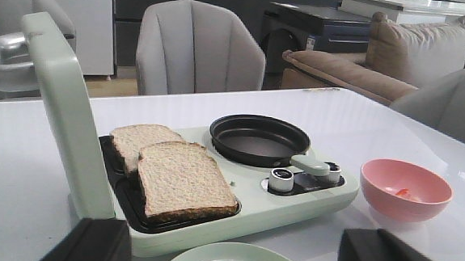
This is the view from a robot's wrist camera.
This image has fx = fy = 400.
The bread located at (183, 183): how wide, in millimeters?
roughly 103mm
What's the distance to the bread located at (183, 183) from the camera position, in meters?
Its depth is about 0.483m.
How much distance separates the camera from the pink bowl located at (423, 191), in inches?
Maybe 25.2in.
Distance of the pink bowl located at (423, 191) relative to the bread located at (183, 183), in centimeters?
Around 39.7cm.
